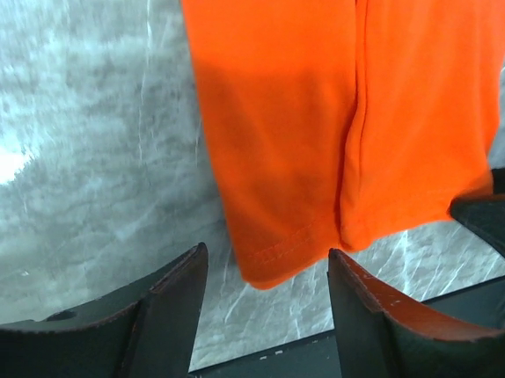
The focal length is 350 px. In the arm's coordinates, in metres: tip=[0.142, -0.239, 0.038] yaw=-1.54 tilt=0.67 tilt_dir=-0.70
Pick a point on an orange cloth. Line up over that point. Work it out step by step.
Orange cloth: pixel (350, 112)
Going straight down, the gripper lands at: (246, 233)
Gap right in the picture ≈ 0.050 m
Gap up in the picture ≈ 0.055 m
Picture right, in the arm's axes = (cos(yaw), sin(yaw)) = (cos(-1.54), sin(-1.54)) = (0.031, -1.000)
Picture up, in the arm's axes = (-sin(yaw), cos(yaw)) = (1.000, 0.031)
Move = gap right × picture right + gap up × picture up = 0.050 × (0.031, -1.000) + 0.055 × (1.000, 0.031) = (0.057, -0.048) m
Target = tip + move = (0.142, -0.239) + (0.057, -0.048) = (0.199, -0.287) m
Length of the move = √(0.057² + (-0.048)²) = 0.075 m
Lined up to begin with (within 0.02 m)? 0.075 ≥ 0.02, so no
